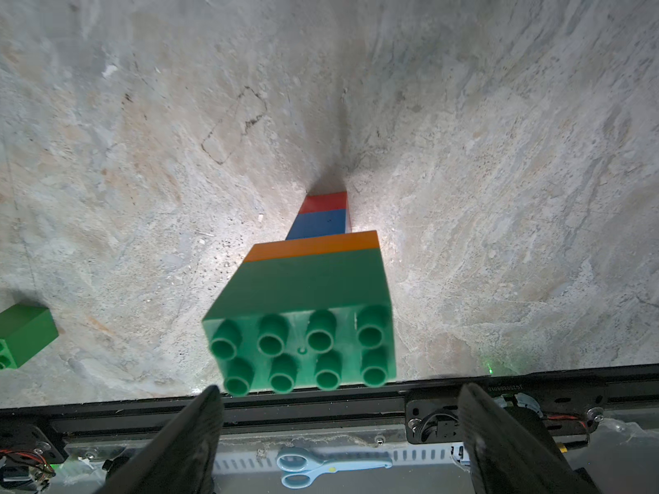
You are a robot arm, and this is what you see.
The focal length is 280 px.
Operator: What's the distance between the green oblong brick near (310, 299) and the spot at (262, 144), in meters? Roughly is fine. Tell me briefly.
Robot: Just about 0.14 meters.
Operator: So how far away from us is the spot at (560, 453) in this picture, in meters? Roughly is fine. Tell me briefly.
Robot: Looks like 0.26 meters.
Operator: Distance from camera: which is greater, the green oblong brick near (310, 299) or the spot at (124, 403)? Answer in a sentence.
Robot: The spot at (124, 403) sits farther back.
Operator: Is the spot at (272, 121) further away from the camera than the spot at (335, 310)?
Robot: yes
